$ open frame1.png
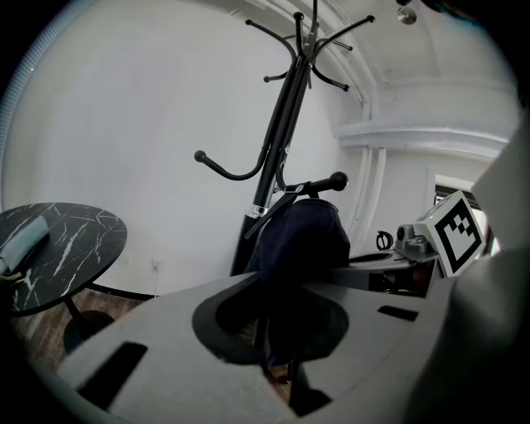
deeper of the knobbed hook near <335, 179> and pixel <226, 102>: pixel <226, 102>
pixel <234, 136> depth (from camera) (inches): 29.3
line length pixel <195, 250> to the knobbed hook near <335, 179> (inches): 35.7
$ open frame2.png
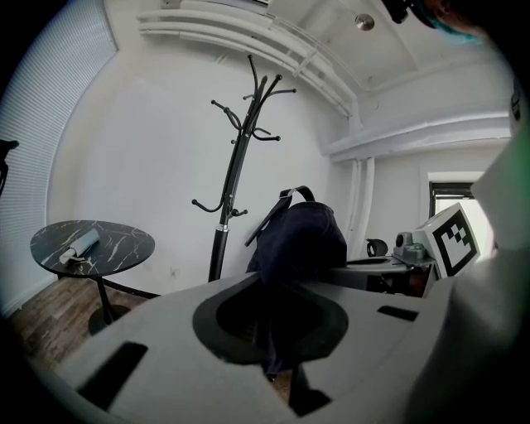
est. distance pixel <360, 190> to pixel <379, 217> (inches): 15.3
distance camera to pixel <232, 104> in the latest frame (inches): 39.1
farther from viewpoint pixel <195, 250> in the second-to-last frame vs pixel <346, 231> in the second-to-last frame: pixel <346, 231> in the second-to-last frame
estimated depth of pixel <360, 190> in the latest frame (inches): 49.6
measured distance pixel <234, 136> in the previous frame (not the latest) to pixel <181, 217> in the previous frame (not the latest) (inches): 24.4
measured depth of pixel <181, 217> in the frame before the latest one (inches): 27.2
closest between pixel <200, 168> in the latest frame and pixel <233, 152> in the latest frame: pixel <233, 152> in the latest frame
